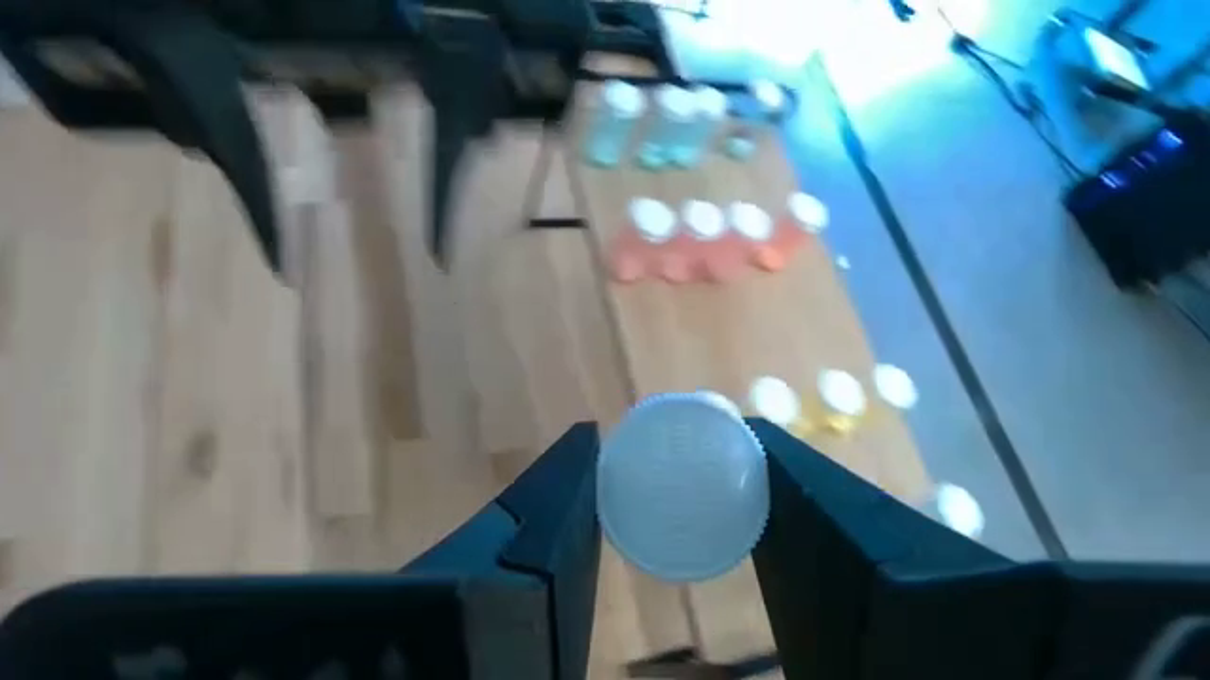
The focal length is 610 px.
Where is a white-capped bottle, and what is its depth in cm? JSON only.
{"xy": [619, 97], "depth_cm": 41.2}
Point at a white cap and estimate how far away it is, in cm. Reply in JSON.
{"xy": [683, 471], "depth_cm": 8.8}
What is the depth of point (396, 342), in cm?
50.2
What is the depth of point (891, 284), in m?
1.977
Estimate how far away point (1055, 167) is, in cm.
260.1
